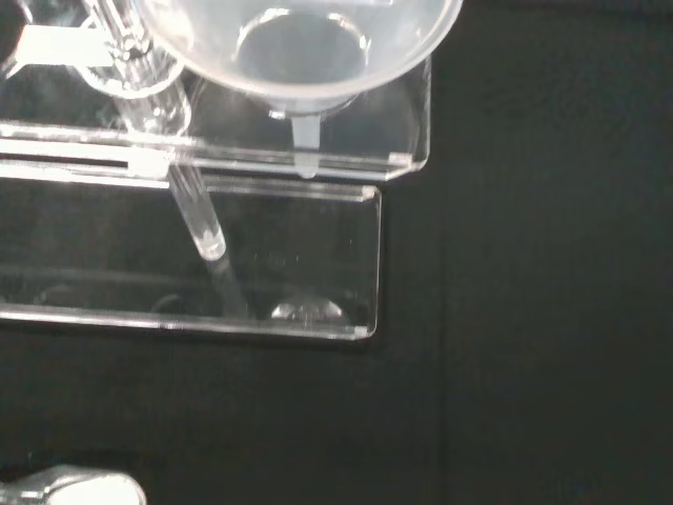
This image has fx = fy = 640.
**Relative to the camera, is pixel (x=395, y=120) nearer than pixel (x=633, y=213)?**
yes

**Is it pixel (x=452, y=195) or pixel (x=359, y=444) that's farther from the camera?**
pixel (x=452, y=195)

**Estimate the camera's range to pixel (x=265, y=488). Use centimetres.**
33.9 cm

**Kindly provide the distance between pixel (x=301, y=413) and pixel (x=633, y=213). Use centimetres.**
24.3 cm

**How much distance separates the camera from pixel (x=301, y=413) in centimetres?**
35.4 cm

